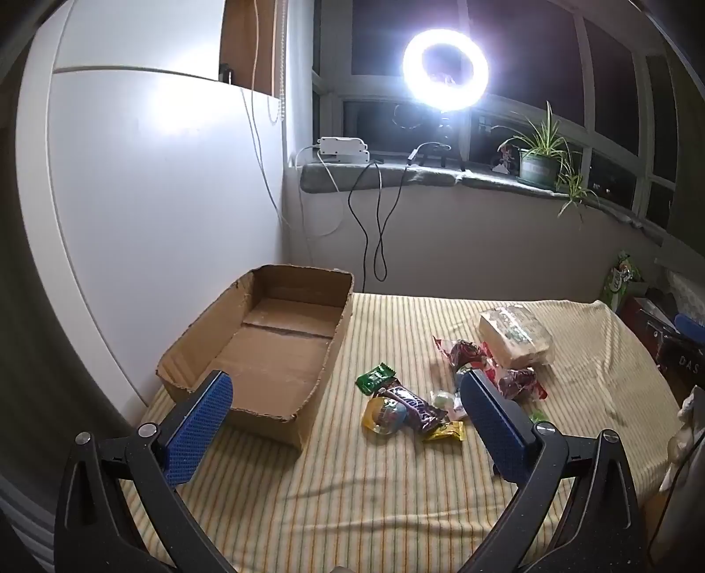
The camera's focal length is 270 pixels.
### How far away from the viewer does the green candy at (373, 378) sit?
11.9 inches.

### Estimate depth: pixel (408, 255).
29.4 inches.

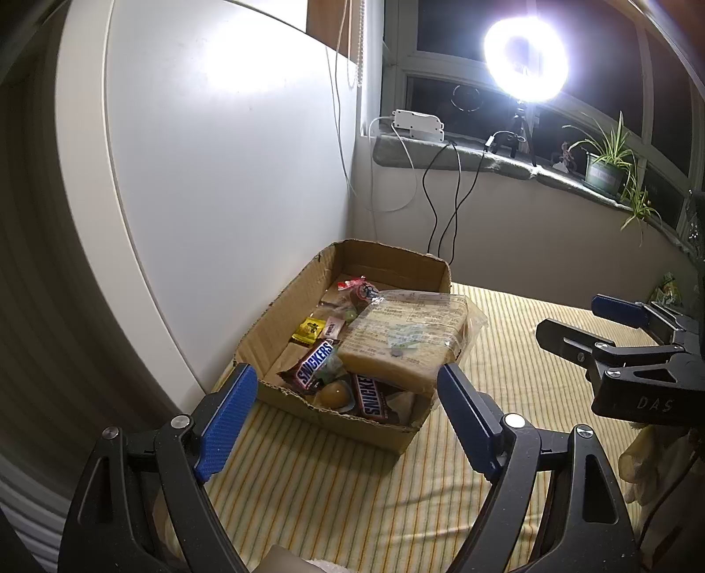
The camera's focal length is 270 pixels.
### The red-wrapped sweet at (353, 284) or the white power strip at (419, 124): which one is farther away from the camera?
The white power strip.

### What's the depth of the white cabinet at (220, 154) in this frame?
8.3 inches.

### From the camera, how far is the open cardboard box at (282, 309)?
11.4 inches.

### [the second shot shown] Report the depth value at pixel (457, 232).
26.5 inches.

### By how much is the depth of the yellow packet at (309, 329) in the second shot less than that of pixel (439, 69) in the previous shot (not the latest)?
10.5 inches.

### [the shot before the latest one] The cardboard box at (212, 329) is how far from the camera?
12.7 inches.

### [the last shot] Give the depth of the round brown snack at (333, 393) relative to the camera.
9.4 inches.

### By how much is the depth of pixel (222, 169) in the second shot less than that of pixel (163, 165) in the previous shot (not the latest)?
1.4 inches.

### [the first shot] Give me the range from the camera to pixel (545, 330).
12.1 inches.

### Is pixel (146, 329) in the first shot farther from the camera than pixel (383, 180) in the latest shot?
No.

